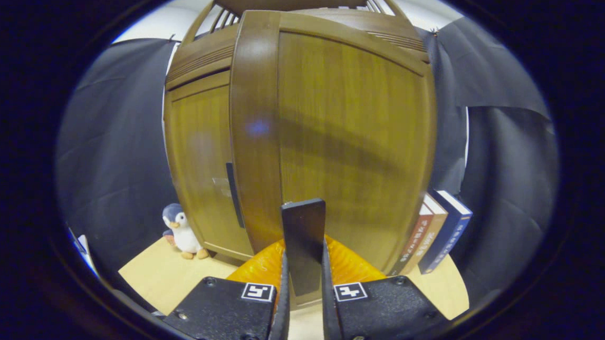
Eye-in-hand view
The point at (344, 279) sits 3.0 inches from the camera.
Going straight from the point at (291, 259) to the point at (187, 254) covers 23.3 inches.
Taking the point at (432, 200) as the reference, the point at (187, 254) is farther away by 3.4 inches.
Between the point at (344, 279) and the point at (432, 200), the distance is 16.8 inches.
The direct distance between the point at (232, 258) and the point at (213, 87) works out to 23.1 inches.
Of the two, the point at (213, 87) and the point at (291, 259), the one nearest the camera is the point at (291, 259).
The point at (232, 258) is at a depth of 18.8 inches.
